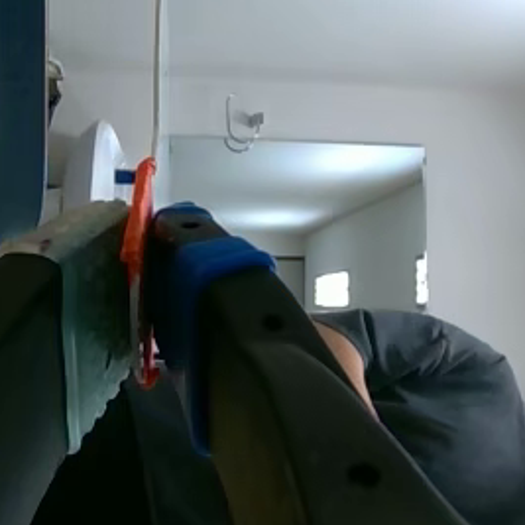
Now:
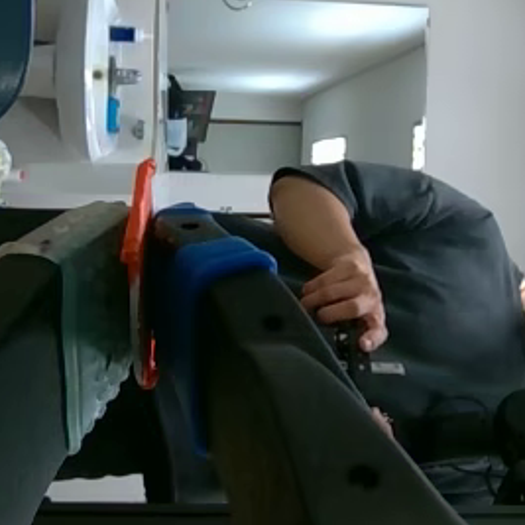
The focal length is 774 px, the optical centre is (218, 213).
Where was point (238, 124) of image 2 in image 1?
hidden
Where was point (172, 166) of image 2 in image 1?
hidden
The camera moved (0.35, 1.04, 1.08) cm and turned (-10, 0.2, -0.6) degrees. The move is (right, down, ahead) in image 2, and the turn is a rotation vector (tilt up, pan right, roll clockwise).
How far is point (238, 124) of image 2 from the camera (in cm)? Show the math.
Same point in image 1: hidden, so can't triangulate
Depth by eye: about 318.6 cm
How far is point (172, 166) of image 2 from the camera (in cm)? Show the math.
Same point in image 1: hidden, so can't triangulate
Depth by eye: about 297.9 cm
